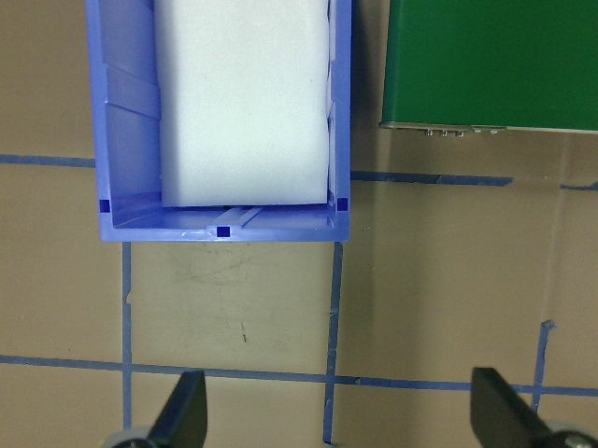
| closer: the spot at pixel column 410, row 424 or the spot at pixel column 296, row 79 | The spot at pixel column 296, row 79 |
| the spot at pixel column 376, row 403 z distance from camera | 51.7 cm |
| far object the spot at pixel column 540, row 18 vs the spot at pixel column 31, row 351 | The spot at pixel column 31, row 351 |
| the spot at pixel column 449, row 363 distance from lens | 50.5 cm |
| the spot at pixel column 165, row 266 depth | 50.2 cm |
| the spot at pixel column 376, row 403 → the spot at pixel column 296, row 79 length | 38.1 cm |
